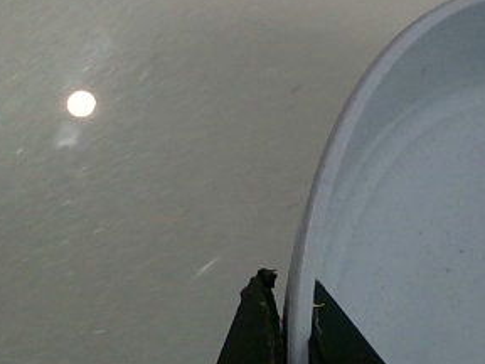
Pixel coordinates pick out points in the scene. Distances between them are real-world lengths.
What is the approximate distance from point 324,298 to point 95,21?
0.518ft

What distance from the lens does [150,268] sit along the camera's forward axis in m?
0.19

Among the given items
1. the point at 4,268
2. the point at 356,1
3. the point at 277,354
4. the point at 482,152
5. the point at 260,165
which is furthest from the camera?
the point at 356,1

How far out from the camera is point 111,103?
8.27 inches

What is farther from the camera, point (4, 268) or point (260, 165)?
point (260, 165)

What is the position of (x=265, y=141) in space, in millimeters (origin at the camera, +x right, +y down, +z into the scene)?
(7, -13, 218)

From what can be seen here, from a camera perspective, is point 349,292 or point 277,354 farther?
point 349,292

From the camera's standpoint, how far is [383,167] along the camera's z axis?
0.14 m

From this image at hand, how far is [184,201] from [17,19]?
0.08 metres

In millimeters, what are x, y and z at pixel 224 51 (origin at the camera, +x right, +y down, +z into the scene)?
(-6, -45, 228)

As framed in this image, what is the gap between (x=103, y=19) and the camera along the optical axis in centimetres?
22.1

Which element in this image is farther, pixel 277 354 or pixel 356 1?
pixel 356 1

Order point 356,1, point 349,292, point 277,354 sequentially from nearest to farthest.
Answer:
point 277,354 < point 349,292 < point 356,1

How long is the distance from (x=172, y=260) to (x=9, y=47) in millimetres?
86

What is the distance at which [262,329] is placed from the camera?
84mm

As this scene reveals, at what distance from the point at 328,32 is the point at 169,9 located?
0.06m

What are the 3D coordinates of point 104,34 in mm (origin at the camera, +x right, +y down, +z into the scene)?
(-46, -49, 219)

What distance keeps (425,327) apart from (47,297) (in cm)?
10.3

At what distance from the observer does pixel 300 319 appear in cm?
8.7

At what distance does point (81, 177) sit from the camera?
199 millimetres

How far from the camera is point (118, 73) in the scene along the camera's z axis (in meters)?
0.21

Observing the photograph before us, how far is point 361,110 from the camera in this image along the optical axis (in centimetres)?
10.4

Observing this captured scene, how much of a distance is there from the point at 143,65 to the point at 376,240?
4.59 inches
